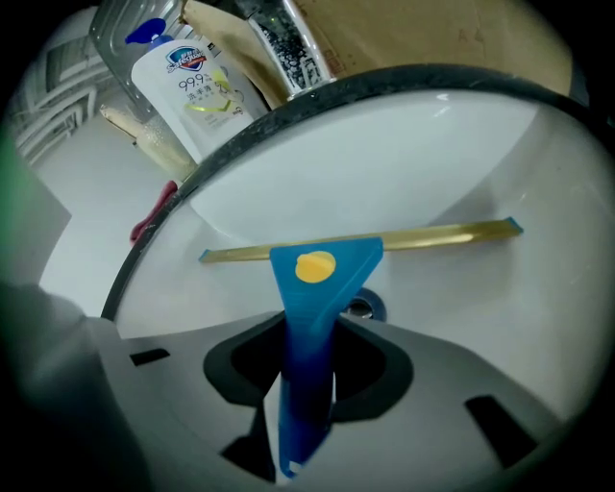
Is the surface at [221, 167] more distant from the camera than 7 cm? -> Yes.
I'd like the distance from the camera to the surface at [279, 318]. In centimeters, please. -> About 9 cm.
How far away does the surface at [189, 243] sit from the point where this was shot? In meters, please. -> About 0.17 m.
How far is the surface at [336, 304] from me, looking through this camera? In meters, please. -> About 0.09 m.
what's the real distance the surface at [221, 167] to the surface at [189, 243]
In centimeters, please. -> About 13 cm.
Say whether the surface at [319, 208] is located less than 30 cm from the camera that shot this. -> Yes.
